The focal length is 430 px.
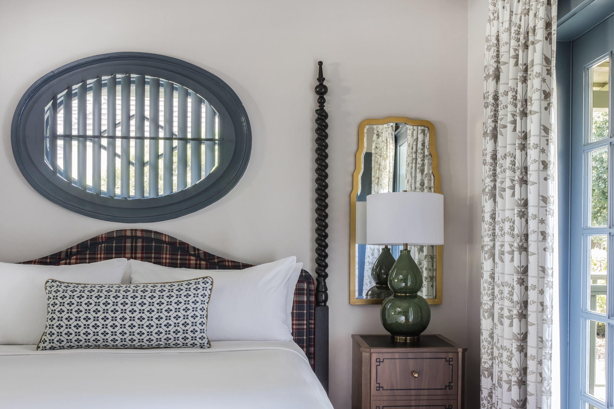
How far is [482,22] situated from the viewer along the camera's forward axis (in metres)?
2.50

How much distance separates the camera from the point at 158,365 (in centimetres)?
153

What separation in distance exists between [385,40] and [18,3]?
7.17 ft

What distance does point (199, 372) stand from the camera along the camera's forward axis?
147 cm

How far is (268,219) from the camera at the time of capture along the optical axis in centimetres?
254

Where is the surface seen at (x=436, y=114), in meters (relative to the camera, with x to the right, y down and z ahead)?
(0.81, -0.56, 2.67)

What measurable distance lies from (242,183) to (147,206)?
0.56 metres

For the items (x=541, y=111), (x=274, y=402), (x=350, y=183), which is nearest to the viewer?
(x=274, y=402)

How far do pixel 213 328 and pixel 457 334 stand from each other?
148 centimetres

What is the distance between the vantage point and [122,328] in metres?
1.81

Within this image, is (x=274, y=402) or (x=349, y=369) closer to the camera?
(x=274, y=402)

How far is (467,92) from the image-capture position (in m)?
2.69

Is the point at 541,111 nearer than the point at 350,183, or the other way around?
the point at 541,111

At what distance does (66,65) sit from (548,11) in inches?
96.7

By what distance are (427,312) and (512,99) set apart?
1.14m

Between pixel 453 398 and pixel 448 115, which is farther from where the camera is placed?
pixel 448 115

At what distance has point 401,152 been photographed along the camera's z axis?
2.60 metres

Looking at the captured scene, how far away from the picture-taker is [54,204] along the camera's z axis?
2.45 metres

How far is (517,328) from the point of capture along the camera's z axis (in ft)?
5.75

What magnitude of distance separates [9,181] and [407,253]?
227cm

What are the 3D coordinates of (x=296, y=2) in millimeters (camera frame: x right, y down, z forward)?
(-66, -1237, 2627)

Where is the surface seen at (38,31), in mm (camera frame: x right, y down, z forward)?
(-1567, -1005, 2494)

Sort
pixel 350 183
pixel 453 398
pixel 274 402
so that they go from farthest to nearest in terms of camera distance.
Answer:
1. pixel 350 183
2. pixel 453 398
3. pixel 274 402
